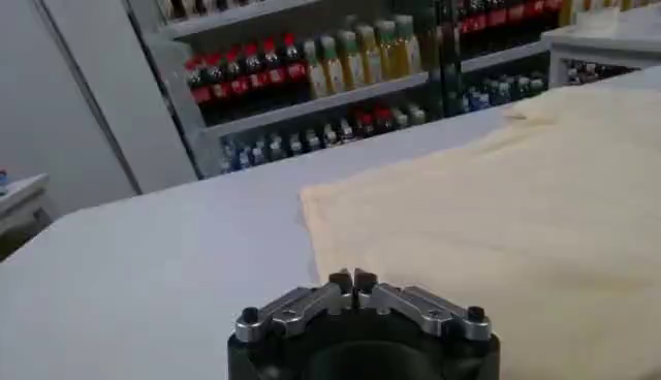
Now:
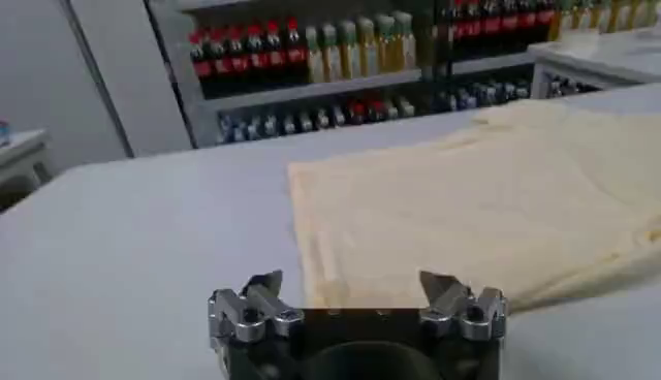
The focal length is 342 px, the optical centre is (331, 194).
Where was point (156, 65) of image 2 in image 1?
[156, 97]
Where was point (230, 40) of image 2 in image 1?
[227, 63]
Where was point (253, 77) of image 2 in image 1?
[254, 98]
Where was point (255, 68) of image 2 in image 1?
[255, 89]
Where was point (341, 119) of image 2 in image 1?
[349, 132]
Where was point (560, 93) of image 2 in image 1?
[578, 80]
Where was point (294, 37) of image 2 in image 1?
[293, 53]
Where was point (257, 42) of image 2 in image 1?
[255, 62]
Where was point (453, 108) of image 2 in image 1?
[466, 109]
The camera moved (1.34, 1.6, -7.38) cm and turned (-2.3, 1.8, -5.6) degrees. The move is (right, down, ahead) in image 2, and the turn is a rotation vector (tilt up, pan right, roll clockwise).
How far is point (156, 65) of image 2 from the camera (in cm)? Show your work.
Same point in image 1: (156, 97)
Lens distortion: small
Without the rotation = (156, 97) rotated by (2.3, -1.8, 5.6) degrees = (151, 63)
Parallax in x = 151 - 156 = -5 px, too small to triangulate
Depth by eye ≈ 181.9 cm
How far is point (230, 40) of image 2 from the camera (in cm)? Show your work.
Same point in image 1: (227, 63)
Lens distortion: small
Without the rotation = (227, 63) rotated by (2.3, -1.8, 5.6) degrees = (228, 35)
Parallax in y = 35 - 40 = -5 px, too small to triangulate
Depth by eye ≈ 127.0 cm
